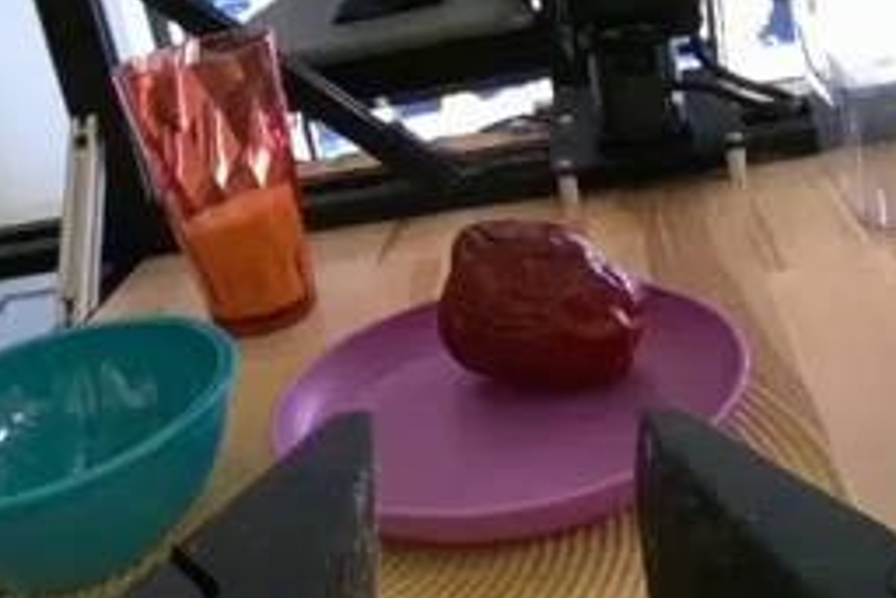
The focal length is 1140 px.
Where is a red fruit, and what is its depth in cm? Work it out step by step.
Location: (540, 316)
Edges: (441, 295), (643, 317)
Size in the image = sqrt((643 - 441)^2 + (317 - 295)^2) = 203 px
True size: about 8.3 cm
Distance = focal length * true size / size in the image = 1140 * 8.3 / 203 = 46.6 cm
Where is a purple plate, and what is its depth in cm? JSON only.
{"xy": [502, 463], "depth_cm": 44.8}
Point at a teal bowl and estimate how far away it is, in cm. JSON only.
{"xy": [12, 501], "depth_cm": 37.5}
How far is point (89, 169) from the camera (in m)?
0.77
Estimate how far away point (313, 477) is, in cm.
8.9
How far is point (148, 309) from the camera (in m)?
0.72
